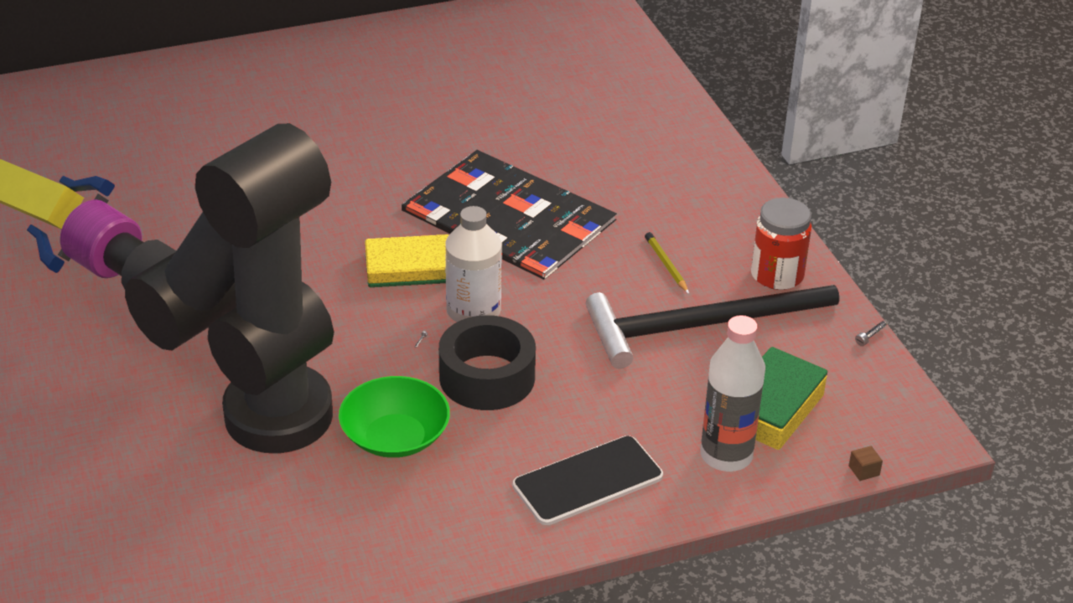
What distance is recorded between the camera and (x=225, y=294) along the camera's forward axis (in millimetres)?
1977

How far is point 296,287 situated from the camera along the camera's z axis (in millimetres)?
1868

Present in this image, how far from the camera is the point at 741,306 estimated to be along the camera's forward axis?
7.043 ft

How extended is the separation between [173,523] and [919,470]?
81.1 cm

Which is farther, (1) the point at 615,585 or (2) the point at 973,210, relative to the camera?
(2) the point at 973,210

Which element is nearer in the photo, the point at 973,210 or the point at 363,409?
the point at 363,409

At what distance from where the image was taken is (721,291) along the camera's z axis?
2205 millimetres

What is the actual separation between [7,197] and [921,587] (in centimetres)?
158.5

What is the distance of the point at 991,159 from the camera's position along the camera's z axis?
384.2 centimetres

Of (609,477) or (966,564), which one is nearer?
(609,477)

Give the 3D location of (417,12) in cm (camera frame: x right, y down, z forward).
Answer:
(-17.9, -43.5, 270.0)

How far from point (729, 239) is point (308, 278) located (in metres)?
0.536

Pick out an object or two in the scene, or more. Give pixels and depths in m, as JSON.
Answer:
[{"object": "jar", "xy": [781, 244], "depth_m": 2.157}, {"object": "bottle", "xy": [733, 399], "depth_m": 1.896}]

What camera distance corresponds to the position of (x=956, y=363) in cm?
333.2

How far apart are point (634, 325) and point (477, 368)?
0.705ft

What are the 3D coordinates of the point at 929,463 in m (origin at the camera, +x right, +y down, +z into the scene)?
(0.435, 0.179, 1.982)

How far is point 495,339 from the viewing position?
208.6 cm

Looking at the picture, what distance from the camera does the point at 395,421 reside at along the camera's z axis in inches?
79.10
